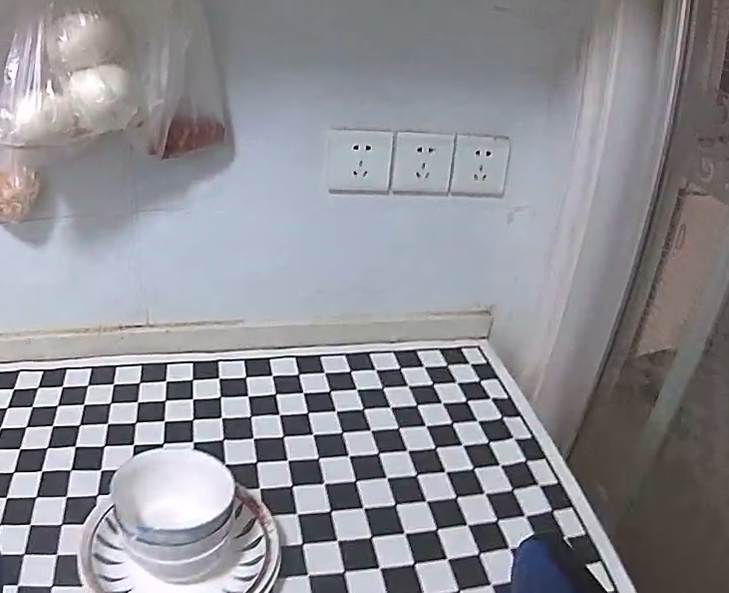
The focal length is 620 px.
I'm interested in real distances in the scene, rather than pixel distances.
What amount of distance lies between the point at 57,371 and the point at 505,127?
0.833 m

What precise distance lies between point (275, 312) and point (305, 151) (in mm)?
285

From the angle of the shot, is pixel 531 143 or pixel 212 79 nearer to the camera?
pixel 212 79

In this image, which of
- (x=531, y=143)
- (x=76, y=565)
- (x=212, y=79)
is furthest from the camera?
(x=531, y=143)

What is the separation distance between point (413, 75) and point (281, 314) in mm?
448

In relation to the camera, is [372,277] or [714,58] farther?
[372,277]

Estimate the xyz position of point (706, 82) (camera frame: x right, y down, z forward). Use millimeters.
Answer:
(451, -281, 683)

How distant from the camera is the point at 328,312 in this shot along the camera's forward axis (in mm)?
1054

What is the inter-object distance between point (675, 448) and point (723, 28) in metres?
0.567

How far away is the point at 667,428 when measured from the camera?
31.93 inches

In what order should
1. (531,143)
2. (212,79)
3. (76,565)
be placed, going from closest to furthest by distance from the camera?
(76,565)
(212,79)
(531,143)

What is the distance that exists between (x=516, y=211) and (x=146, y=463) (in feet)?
2.380

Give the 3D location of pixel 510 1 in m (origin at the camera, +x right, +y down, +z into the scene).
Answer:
(0.232, -0.444, 0.846)

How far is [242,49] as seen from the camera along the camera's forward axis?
2.634ft

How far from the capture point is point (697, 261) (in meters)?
0.750

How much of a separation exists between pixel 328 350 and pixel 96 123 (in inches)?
21.53

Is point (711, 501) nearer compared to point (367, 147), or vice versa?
point (711, 501)

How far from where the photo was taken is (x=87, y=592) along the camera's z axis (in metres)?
0.589

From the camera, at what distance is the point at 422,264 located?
1.046 metres

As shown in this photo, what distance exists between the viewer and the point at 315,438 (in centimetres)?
86.8

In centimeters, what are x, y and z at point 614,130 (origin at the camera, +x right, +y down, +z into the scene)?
(35.7, -23.6, 80.4)

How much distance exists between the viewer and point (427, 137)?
3.061ft

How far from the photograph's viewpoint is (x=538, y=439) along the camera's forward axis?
90.9cm
